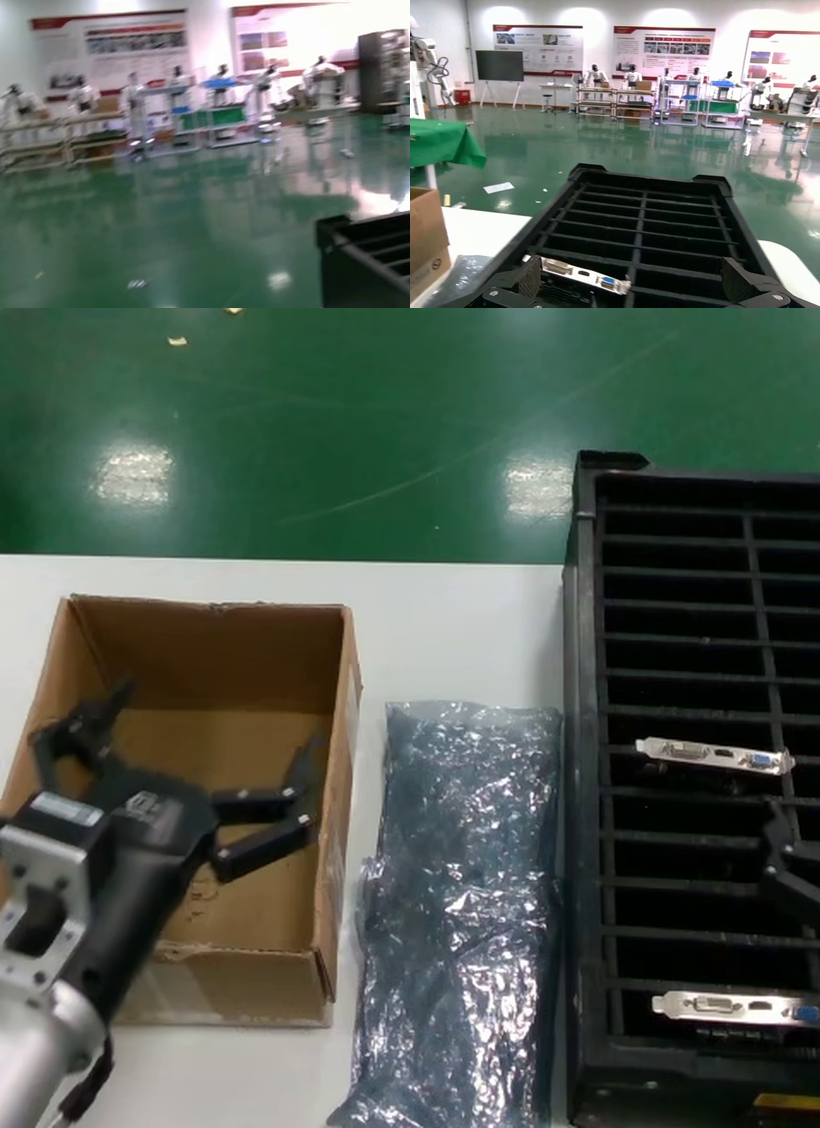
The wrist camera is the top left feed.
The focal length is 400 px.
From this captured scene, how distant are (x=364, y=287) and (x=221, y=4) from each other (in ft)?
24.99

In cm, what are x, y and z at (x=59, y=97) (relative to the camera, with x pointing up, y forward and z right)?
(99.1, 700.2, -253.8)

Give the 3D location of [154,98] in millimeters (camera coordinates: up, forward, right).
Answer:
(967, 7106, -892)

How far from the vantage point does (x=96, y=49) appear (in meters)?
7.13

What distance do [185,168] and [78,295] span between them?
320.1 centimetres

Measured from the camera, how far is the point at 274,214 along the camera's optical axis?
11.491ft

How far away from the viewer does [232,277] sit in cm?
249.1

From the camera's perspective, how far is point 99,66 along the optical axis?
721.2 cm

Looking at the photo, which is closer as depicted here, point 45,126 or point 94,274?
point 94,274

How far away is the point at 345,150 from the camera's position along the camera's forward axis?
5.55 metres

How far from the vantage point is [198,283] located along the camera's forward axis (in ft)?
8.13

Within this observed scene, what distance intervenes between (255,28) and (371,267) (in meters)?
7.50

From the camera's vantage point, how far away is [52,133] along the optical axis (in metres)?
6.79

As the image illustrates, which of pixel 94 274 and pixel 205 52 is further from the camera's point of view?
pixel 205 52

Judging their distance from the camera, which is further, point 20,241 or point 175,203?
point 175,203

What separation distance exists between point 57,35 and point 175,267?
5558 mm

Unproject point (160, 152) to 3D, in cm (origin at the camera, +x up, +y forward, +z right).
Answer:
(2.0, 689.9, -76.7)

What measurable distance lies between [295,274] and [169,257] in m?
0.94

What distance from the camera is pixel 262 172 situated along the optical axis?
4970mm

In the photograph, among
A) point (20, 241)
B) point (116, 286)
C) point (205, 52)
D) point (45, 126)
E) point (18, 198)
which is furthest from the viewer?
point (205, 52)

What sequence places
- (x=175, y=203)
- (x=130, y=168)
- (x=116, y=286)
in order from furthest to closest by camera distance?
(x=130, y=168) → (x=175, y=203) → (x=116, y=286)

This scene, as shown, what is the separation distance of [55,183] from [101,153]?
1470 mm

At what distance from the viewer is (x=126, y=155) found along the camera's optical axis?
6.84 metres
